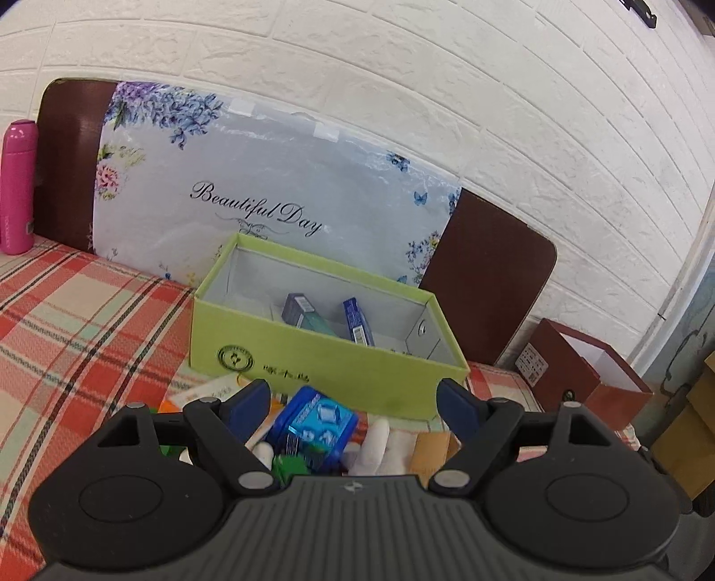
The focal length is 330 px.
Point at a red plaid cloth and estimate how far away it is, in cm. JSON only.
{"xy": [95, 335], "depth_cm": 27.1}
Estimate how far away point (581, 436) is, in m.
0.08
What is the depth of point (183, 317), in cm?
35.8
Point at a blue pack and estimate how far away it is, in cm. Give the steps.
Pixel: (313, 426)
Endpoints: (280, 413), (343, 450)
Apparent size = sqrt((343 - 280)^2 + (450 - 413)^2) = 73 px
Physical size: about 5.6 cm
Depth = focal length * physical size / apparent size = 330 * 5.6 / 73 = 25.3 cm
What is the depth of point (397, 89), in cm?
34.7
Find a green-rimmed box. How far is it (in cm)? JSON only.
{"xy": [239, 331], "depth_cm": 27.8}
